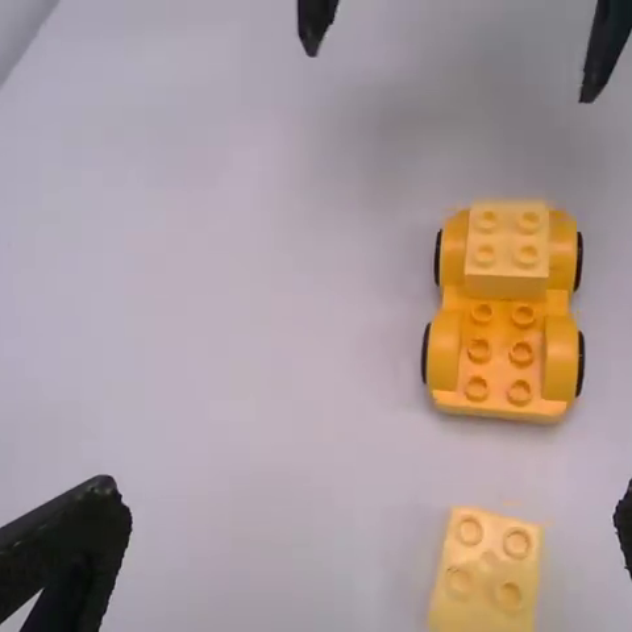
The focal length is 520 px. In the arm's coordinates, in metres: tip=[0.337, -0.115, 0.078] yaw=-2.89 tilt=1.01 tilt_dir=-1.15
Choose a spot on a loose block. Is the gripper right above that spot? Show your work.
Loose block: pixel (487, 572)
Where the gripper would land: (442, 557)
Offset right in the picture ≈ 0.014 m
Offset up in the picture ≈ -0.005 m
Picture right, in the arm's axes = (cos(yaw), sin(yaw)) = (cos(-2.89), sin(-2.89)) = (-0.969, -0.249)
Picture up, in the arm's axes = (-sin(yaw), cos(yaw)) = (0.249, -0.969)
Move = offset right × picture right + offset up × picture up = 0.014 × (-0.969, -0.249) + (-0.005) × (0.249, -0.969) = (-0.015, 0.001) m
Goal = tip + move = (0.337, -0.115) + (-0.015, 0.001) = (0.322, -0.114) m
Distance to move = √((-0.015)² + 0.001²) = 0.015 m
Lined up (within 0.02 m)? 0.015 < 0.02, so yes
